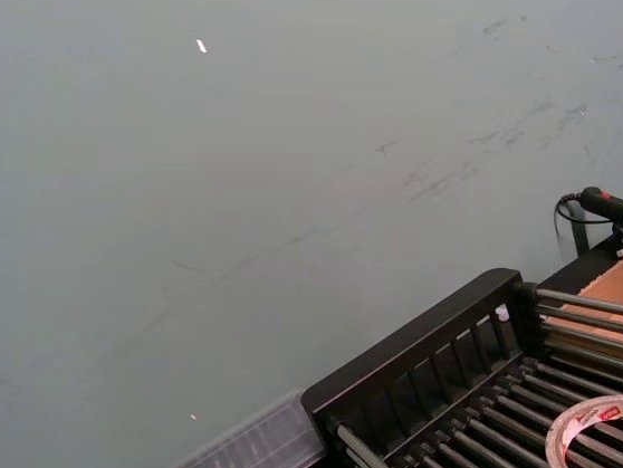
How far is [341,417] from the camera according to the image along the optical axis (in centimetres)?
38.1

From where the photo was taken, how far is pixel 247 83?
0.396m

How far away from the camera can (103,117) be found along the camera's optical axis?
1.222 ft

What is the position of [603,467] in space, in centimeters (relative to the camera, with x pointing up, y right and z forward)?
(-15.7, 19.7, 29.0)

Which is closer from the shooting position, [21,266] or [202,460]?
[21,266]

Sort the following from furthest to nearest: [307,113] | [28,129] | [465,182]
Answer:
[465,182], [307,113], [28,129]

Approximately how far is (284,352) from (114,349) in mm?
175

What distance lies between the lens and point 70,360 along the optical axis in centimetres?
42.4

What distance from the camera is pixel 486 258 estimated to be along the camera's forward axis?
57.5 cm

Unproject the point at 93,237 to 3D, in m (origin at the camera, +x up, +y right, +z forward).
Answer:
(-0.003, -0.197, 0.400)

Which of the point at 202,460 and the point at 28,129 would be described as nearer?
the point at 28,129

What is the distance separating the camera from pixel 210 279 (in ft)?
1.457

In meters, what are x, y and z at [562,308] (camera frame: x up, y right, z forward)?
(-0.065, 0.216, 0.376)

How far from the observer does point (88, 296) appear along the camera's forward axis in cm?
41.3

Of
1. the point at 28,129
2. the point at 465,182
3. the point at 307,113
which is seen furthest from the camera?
the point at 465,182

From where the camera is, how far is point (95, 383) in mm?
435

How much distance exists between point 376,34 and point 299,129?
11.7cm

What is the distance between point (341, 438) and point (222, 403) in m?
0.168

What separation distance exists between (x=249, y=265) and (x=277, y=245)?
1.38 inches

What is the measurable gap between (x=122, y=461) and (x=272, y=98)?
0.403 m

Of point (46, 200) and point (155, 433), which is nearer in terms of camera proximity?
point (46, 200)

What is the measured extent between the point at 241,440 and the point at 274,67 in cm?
37.7

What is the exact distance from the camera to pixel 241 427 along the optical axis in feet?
1.586
